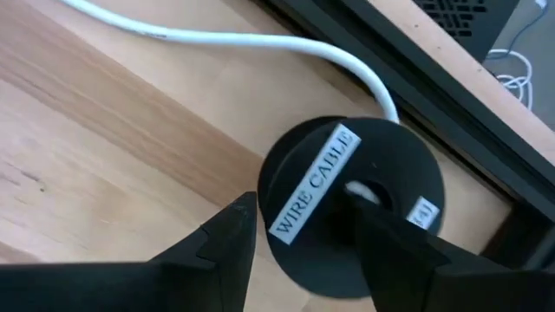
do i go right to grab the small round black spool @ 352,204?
Yep
